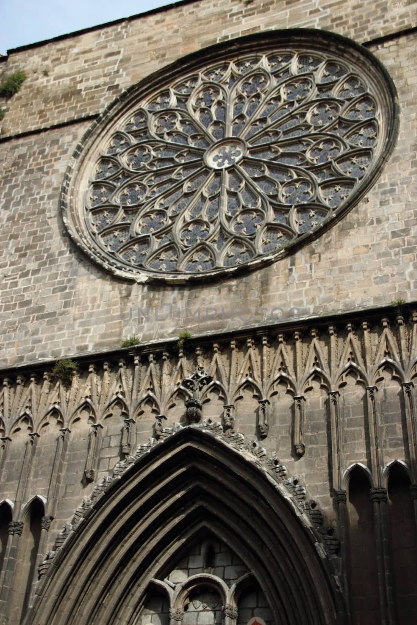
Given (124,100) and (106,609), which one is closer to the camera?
(106,609)

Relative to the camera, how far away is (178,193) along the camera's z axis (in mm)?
13836

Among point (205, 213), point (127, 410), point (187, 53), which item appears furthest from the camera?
point (187, 53)

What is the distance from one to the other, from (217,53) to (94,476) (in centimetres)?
794

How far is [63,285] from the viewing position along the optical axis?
13.1m

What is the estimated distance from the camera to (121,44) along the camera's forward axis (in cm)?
1636

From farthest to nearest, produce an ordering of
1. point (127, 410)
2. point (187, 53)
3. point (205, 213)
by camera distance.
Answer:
1. point (187, 53)
2. point (205, 213)
3. point (127, 410)

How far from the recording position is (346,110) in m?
13.5

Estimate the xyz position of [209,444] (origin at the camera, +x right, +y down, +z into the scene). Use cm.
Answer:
(1, 154, 1052)

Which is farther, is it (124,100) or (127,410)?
(124,100)

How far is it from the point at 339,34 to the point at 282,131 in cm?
189

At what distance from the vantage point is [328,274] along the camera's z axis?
452 inches

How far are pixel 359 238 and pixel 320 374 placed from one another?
2133 millimetres

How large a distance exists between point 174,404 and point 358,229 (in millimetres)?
3320

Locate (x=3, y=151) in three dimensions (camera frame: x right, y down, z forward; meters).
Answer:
(-3.55, -2.80, 15.66)

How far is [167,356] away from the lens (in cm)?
1140

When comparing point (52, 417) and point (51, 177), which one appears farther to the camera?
point (51, 177)

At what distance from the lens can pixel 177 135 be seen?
14.7 metres

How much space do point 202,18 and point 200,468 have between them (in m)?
8.87

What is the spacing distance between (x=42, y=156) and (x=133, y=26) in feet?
10.9

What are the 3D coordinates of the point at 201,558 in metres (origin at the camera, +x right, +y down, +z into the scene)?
(-0.08, 2.86, 10.48)

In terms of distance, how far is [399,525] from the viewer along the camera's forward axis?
928 centimetres

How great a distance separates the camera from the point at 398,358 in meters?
10.3
